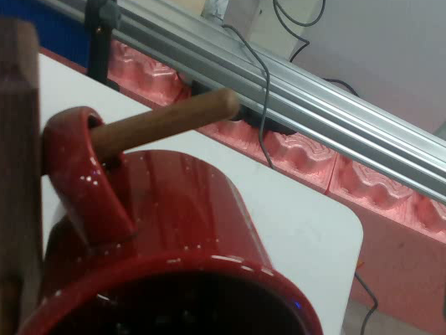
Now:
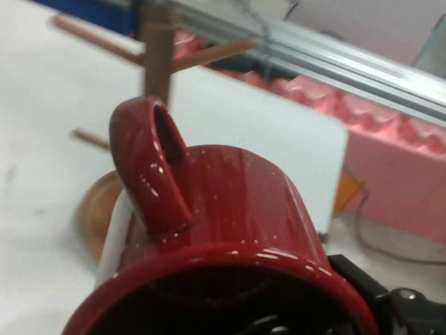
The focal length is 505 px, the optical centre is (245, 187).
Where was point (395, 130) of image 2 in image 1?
[410, 208]
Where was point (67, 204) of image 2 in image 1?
out of view
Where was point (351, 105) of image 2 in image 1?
[359, 173]
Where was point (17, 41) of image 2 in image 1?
out of view
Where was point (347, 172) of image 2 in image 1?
hidden
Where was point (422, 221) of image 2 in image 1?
[427, 313]
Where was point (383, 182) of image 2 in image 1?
[388, 265]
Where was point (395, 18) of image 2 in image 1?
[424, 75]
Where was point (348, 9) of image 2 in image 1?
[368, 59]
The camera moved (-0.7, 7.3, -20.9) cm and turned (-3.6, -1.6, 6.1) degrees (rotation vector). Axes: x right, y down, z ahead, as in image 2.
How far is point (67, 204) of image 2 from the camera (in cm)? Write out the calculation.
Same point in image 1: out of view, so can't triangulate
Depth ~ 58.1 cm
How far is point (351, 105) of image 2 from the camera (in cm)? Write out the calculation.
Same point in image 1: (359, 173)
Lens distortion: small
Corrected for the turn = (359, 173) rotated by (3.6, 1.6, -6.1) degrees = (371, 128)
Parallax in y = 128 - 105 = 23 px
Pixels from centre = 128 - 187 = -59 px
Depth = (focal length * move down - pixels from centre * move ahead) / parallax = (505 * 7.3 - (-59) * (-20.9)) / 23 = (3686.5 - 1233.1) / 23 = 2453.4 / 23 = 106.7 cm
